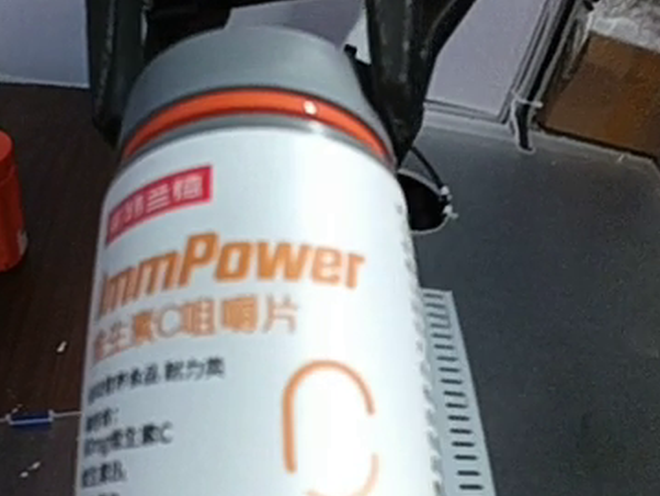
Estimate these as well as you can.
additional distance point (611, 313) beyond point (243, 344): 508 mm
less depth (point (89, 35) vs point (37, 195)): point (89, 35)
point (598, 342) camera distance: 537 mm
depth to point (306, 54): 92 mm
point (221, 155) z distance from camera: 77 mm
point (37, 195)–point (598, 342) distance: 534 mm
